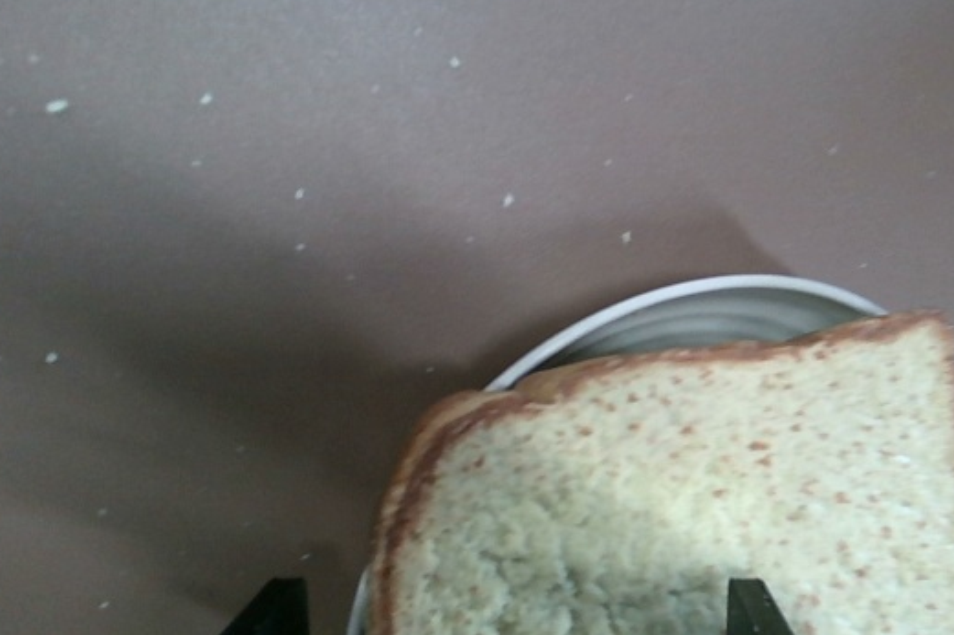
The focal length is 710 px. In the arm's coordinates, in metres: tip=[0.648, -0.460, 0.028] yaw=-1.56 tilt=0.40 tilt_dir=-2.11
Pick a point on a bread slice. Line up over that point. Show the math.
Bread slice: at (572, 516)
Where the gripper would land: (519, 592)
Offset right in the picture ~ 0.010 m
Offset up in the picture ~ 0.022 m
Picture right, in the arm's axes = (cos(yaw), sin(yaw)) = (cos(-1.56), sin(-1.56)) = (0.011, -1.000)
Picture up, in the arm's axes = (-sin(yaw), cos(yaw)) = (1.000, 0.011)
Move = offset right * picture right + offset up * picture up = 0.010 * (0.011, -1.000) + 0.022 * (1.000, 0.011) = (0.022, -0.010) m
Target = tip + move = (0.648, -0.460) + (0.022, -0.010) = (0.670, -0.470) m
Length of the move = sqrt(0.022**2 + (-0.010)**2) = 0.024 m
Lined up to begin with (within 0.02 m)? 0.024 >= 0.02, so no
